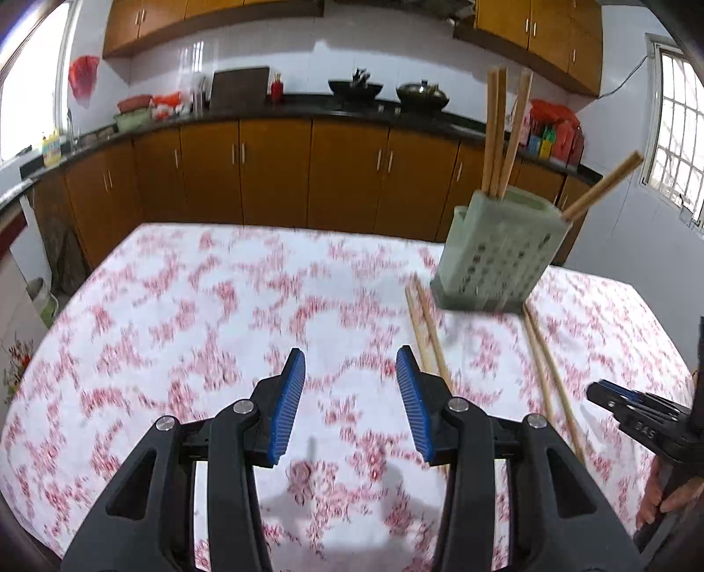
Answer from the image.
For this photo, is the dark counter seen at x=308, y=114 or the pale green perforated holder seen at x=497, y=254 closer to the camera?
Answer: the pale green perforated holder
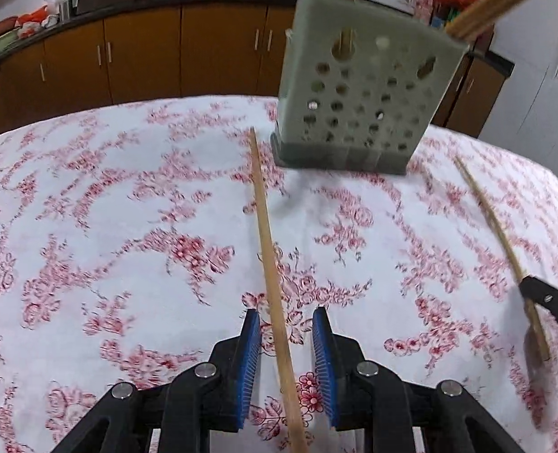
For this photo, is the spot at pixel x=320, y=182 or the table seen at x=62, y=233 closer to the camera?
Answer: the table seen at x=62, y=233
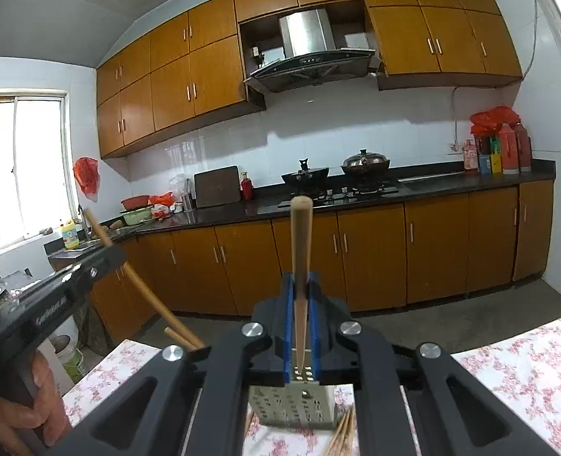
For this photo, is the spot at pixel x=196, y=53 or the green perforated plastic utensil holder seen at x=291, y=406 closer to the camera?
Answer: the green perforated plastic utensil holder seen at x=291, y=406
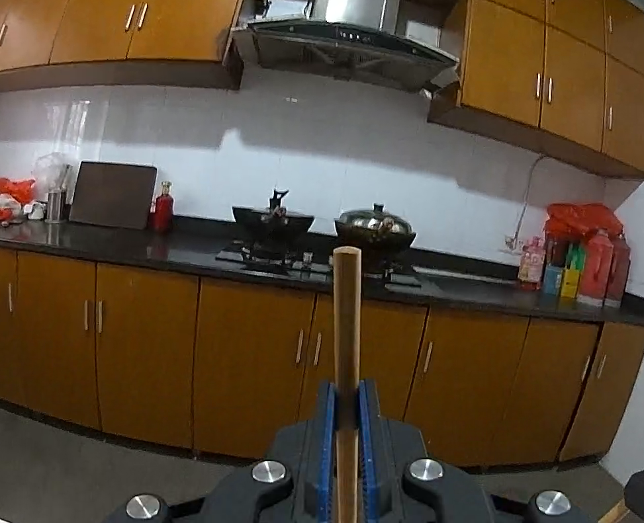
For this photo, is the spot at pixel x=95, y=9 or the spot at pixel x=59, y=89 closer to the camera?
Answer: the spot at pixel x=95, y=9
